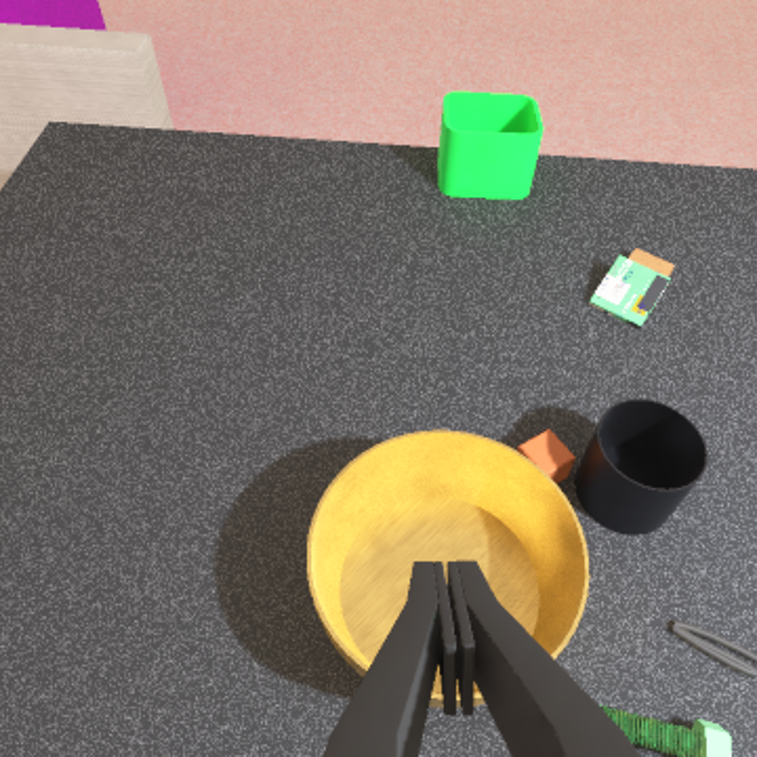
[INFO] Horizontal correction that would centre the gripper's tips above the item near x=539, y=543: 14.6 cm
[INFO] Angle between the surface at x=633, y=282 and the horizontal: 19 deg
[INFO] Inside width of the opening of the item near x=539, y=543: 19.7 cm
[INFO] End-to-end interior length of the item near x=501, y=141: 11.2 cm
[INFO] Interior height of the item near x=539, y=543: 7.4 cm
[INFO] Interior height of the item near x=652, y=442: 7.4 cm
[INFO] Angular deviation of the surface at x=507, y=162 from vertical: 0 deg
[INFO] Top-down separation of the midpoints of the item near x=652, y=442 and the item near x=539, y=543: 19.8 cm
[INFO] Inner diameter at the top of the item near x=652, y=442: 8.7 cm
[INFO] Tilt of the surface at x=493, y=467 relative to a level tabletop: 81 deg
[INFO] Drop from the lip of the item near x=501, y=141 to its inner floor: 8.7 cm
